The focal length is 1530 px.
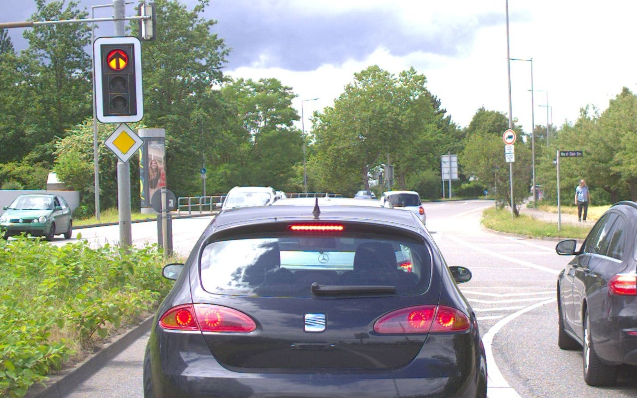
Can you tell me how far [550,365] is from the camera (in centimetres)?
1380

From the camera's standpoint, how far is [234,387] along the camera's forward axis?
286 inches

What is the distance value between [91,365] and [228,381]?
17.7 feet

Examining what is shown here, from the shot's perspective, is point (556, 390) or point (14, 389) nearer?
point (14, 389)

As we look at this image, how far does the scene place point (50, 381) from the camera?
9.69 meters

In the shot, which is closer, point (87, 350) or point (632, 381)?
point (632, 381)

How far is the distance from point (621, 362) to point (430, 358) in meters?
4.25

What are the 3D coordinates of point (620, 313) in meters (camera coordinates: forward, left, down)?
(11.03, -2.18, 0.82)

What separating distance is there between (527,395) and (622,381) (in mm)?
729

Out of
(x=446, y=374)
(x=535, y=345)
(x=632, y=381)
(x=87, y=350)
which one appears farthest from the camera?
(x=535, y=345)

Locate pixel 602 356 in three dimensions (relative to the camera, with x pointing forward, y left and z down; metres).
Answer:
(12.02, -2.23, 1.23)

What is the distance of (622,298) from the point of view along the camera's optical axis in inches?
435

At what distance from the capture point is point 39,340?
11.1 m

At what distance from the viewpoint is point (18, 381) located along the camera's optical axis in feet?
30.3

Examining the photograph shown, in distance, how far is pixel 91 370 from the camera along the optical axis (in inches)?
478

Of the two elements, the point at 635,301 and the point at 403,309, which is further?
the point at 635,301

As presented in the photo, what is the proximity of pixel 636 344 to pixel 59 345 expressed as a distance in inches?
181

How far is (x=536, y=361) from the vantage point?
1424cm

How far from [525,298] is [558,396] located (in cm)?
1094

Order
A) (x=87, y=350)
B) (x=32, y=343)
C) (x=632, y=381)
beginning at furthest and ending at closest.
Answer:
1. (x=87, y=350)
2. (x=632, y=381)
3. (x=32, y=343)

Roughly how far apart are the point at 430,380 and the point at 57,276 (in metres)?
10.5

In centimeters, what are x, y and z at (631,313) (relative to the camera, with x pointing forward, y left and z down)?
(1096, -224, 82)

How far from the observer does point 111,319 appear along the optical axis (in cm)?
1341
